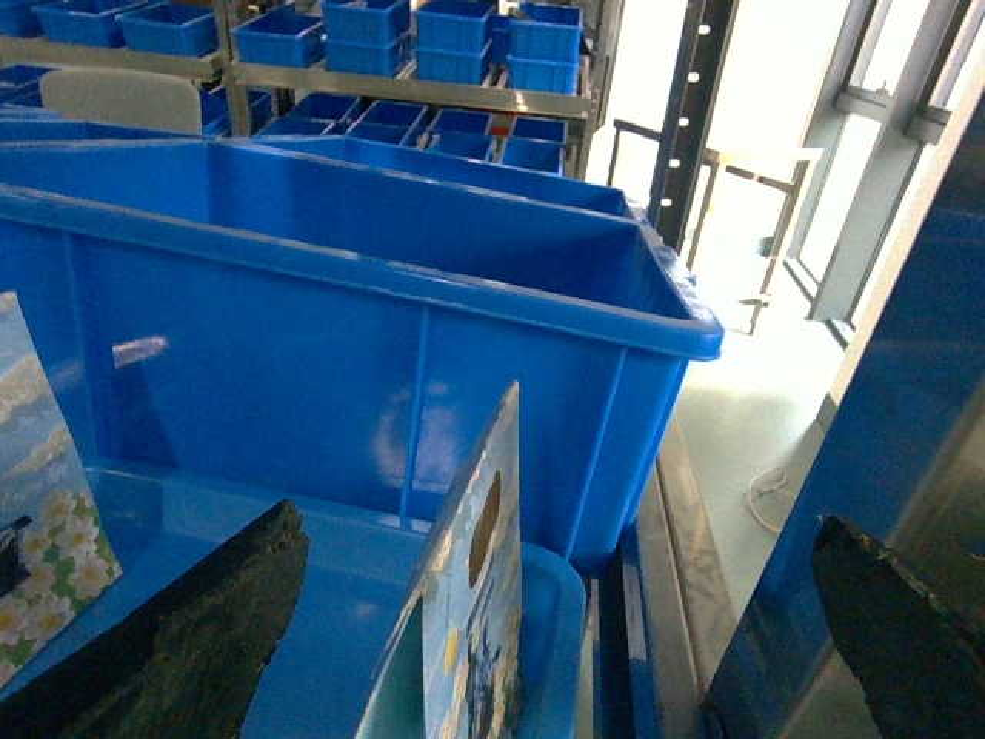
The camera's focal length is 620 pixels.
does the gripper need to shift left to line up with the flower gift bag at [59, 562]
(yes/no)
yes
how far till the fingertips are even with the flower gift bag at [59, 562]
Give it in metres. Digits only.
0.13
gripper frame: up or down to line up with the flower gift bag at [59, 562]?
down
